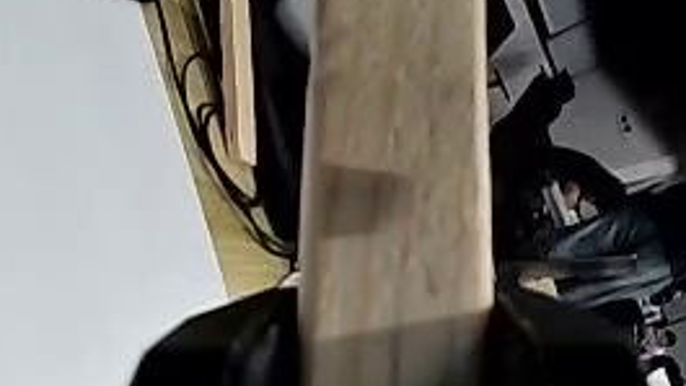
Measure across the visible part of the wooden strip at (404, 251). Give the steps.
True size ~ 2.2 cm
Edge pixels: (301, 251), (490, 251)
Size in pixels = 490 - 301 = 189 px
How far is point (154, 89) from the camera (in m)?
0.446
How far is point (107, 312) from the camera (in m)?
0.339
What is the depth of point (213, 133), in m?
0.521
